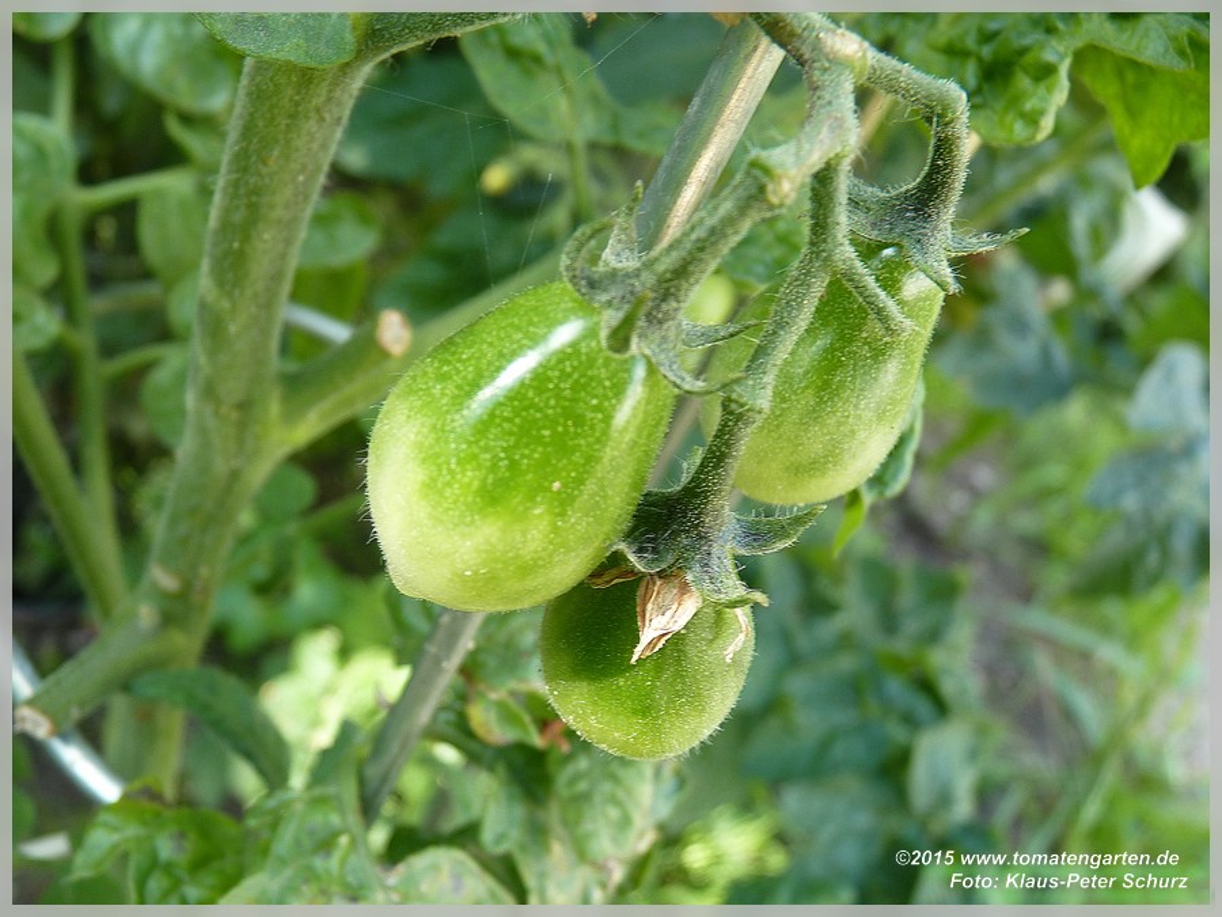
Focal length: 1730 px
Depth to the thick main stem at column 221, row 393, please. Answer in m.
0.257 meters

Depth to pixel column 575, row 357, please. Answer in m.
0.190 meters

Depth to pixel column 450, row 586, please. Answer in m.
0.191 meters

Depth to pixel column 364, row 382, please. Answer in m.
0.268 meters

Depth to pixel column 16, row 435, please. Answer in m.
0.297 meters

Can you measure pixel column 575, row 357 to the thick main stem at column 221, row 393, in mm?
86 millimeters

